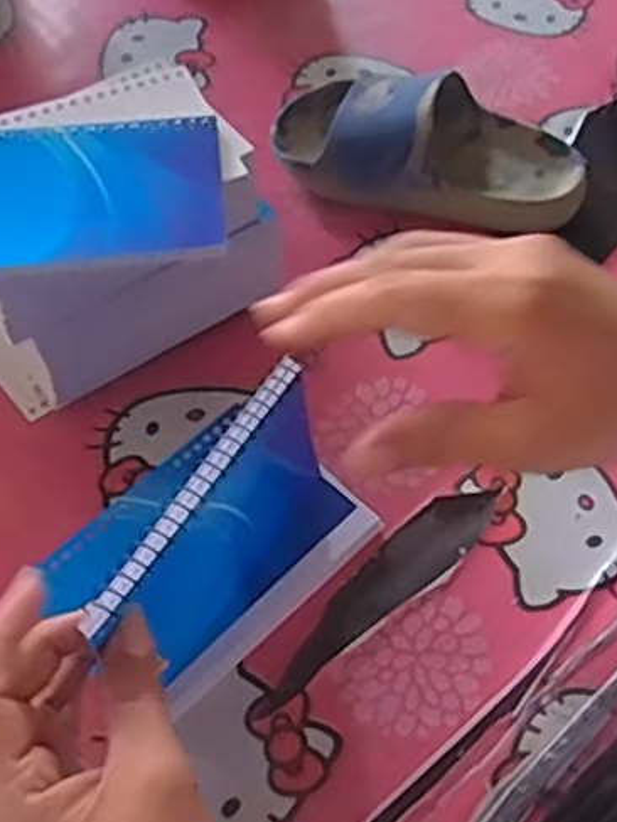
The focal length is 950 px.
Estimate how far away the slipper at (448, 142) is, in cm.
54.3
